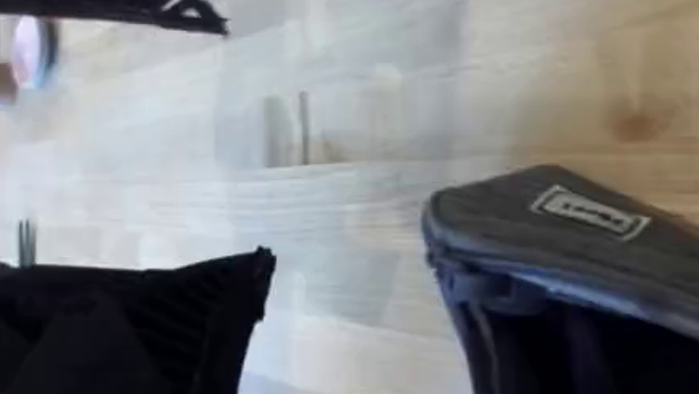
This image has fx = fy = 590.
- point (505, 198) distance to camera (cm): 22.0
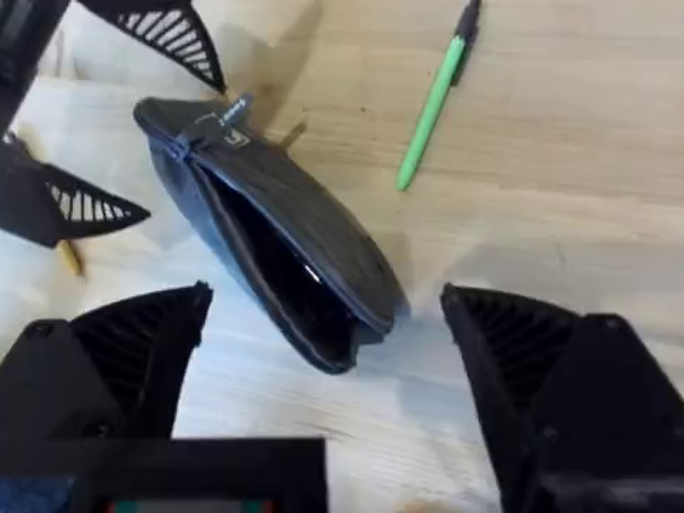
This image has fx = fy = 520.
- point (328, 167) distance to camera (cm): 40.0
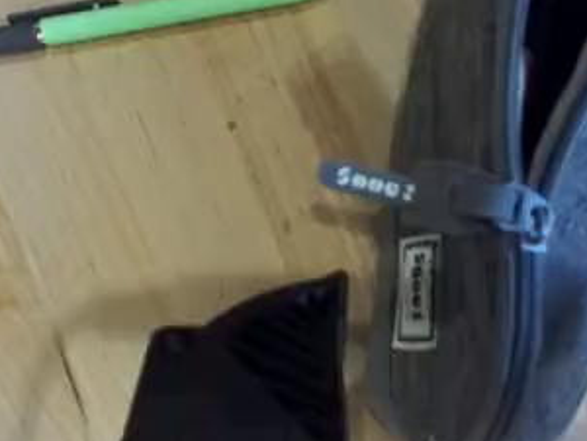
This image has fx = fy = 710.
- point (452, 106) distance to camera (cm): 21.7
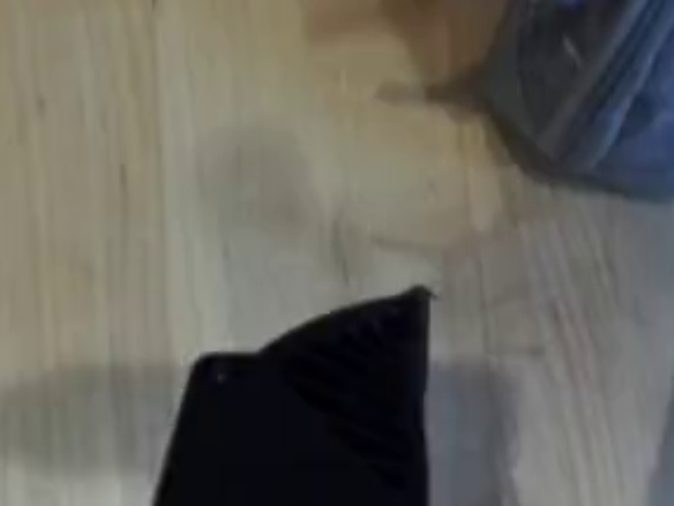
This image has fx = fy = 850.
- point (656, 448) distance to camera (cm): 25.2
